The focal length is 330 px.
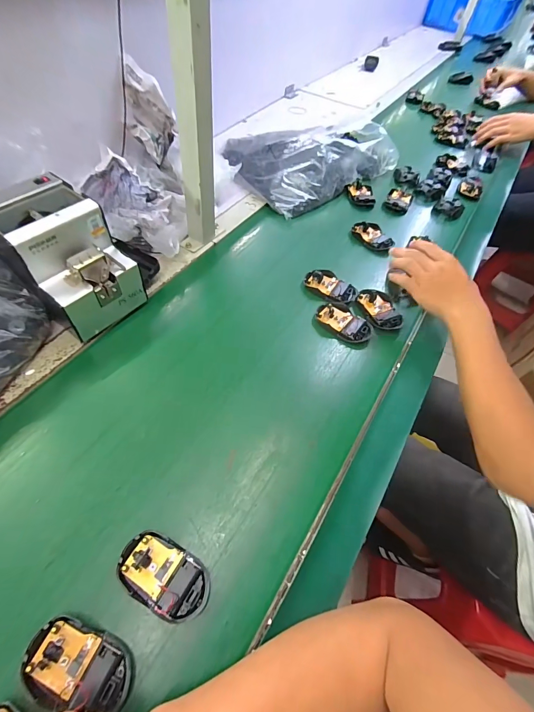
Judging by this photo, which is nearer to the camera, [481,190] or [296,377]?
[296,377]

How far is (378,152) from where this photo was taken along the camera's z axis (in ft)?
2.802

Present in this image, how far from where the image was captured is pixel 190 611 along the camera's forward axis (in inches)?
12.02

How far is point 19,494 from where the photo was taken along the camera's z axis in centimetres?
35.4

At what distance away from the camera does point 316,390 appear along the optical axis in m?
0.502

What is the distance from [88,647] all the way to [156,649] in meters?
0.062

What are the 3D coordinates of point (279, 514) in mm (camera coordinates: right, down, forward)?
(13, 190, 377)

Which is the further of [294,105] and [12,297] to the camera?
[294,105]

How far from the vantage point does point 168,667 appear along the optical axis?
287 mm

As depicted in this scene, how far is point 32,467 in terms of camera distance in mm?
370

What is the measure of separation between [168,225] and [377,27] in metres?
1.694

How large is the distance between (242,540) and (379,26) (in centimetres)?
218.0

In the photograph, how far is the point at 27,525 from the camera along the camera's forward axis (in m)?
0.338

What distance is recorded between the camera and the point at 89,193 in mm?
593

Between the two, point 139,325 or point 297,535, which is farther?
point 139,325

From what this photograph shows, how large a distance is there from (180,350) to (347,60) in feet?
5.422

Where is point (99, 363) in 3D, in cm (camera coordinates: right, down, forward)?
(-24.9, 1.4, 47.2)

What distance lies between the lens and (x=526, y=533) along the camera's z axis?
0.510m

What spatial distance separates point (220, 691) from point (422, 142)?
1304 mm

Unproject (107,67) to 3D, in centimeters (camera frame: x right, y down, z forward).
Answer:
(-29.2, -51.7, 61.3)

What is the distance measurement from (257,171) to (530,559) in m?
0.883

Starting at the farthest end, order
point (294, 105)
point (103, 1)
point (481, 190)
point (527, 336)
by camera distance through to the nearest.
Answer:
point (527, 336) → point (294, 105) → point (481, 190) → point (103, 1)

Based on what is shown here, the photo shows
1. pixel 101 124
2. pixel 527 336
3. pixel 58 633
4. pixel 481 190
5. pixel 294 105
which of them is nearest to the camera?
pixel 58 633
